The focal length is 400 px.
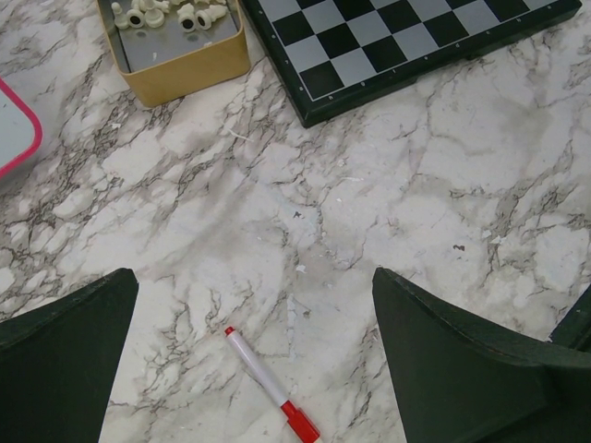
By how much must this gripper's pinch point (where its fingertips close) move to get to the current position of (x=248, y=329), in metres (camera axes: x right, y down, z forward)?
(-0.022, 0.067, 0.173)

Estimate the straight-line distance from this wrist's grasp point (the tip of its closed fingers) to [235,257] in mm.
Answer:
192

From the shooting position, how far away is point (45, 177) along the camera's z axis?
360 millimetres

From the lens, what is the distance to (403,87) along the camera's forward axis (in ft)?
1.240

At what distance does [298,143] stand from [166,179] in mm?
124

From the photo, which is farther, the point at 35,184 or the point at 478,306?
the point at 35,184

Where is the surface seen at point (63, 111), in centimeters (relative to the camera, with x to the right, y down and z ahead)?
(-22.9, -10.9, 37.9)

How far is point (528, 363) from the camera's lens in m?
0.064

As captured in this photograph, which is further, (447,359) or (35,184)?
(35,184)

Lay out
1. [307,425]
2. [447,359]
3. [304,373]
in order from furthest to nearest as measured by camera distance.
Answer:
[304,373] > [307,425] > [447,359]

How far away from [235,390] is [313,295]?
9.7 centimetres

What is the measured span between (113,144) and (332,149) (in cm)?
20.6

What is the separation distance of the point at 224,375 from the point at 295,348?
59mm

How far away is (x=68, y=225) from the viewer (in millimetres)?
347

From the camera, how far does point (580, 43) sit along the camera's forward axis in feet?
1.284

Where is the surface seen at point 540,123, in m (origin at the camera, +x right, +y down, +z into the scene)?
(0.219, -0.088, 0.369)

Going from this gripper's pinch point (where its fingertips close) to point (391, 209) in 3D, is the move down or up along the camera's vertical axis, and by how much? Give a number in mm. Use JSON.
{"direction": "up", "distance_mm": 30}

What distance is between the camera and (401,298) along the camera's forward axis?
0.391 ft

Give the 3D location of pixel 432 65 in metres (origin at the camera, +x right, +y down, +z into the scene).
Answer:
(0.124, -0.142, 0.370)

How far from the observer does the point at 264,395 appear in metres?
0.307

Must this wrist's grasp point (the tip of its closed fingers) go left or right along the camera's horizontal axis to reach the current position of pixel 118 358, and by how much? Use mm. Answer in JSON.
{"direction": "left", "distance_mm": 43}

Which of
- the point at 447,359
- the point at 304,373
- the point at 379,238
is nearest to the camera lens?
the point at 447,359

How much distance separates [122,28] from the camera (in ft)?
1.300

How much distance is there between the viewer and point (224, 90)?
0.382m

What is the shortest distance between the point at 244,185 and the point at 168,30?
18.7cm

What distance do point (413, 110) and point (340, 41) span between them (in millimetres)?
94

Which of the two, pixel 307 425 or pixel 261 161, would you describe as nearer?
pixel 307 425
